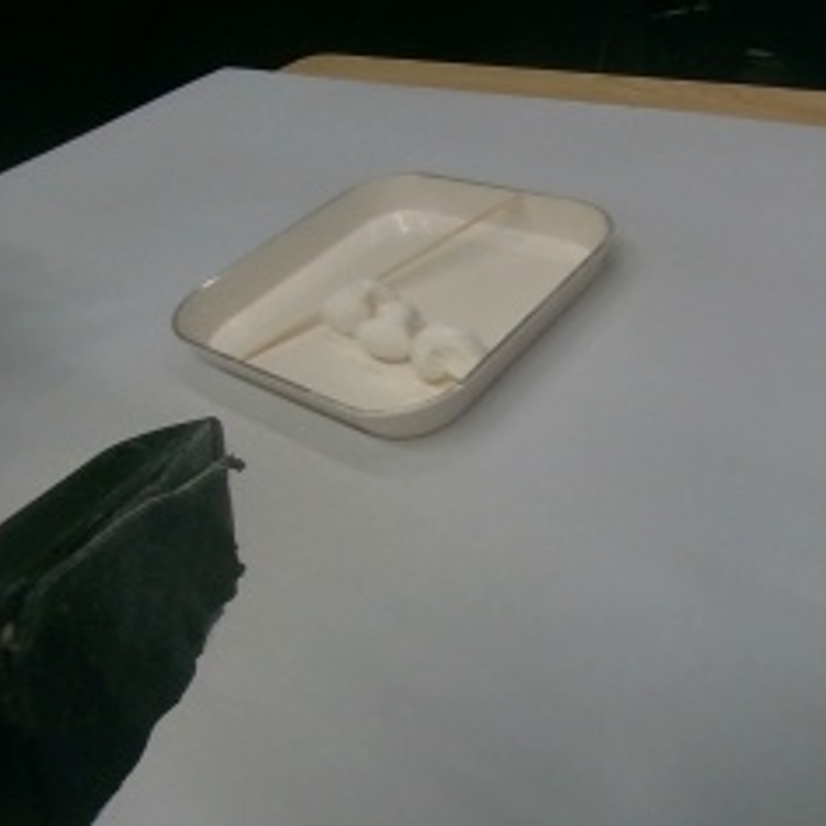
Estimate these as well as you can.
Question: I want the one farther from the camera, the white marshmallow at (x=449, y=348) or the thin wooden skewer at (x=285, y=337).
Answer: thin wooden skewer

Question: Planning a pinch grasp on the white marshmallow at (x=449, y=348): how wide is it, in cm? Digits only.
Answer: 2.3

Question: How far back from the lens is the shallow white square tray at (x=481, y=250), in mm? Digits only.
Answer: 354

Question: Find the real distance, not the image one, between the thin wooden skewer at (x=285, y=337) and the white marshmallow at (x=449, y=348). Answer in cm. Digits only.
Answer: 8.7

